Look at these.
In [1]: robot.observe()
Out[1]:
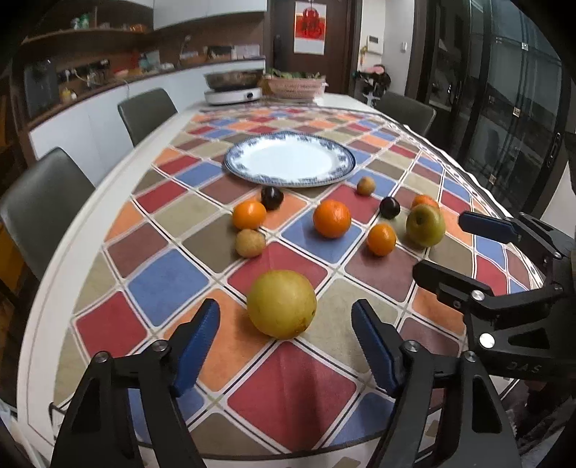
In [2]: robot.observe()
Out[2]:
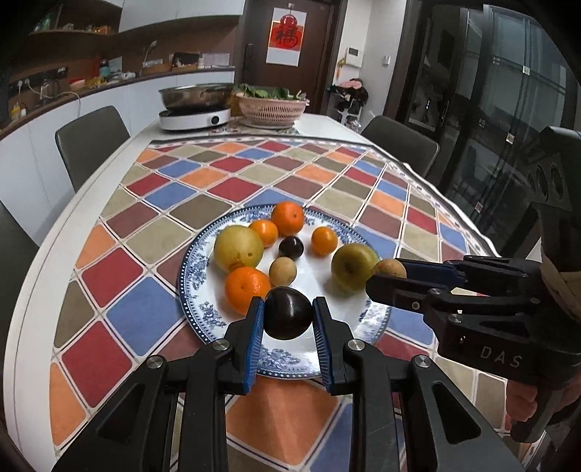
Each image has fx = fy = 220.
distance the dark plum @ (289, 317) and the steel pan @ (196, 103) ~67.3 cm
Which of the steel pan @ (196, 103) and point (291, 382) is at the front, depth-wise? point (291, 382)
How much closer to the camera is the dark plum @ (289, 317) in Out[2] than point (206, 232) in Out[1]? 12.8 cm
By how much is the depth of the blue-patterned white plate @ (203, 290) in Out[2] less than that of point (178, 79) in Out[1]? 119.6 cm
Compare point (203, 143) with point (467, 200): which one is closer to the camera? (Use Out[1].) point (467, 200)
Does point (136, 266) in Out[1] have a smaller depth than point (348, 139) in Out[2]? yes
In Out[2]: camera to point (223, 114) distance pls ~58.5 cm
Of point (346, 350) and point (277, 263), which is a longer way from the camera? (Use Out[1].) point (277, 263)
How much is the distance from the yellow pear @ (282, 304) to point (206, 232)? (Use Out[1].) ~14.1 cm
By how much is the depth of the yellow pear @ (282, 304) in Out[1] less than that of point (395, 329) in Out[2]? 6.3 cm
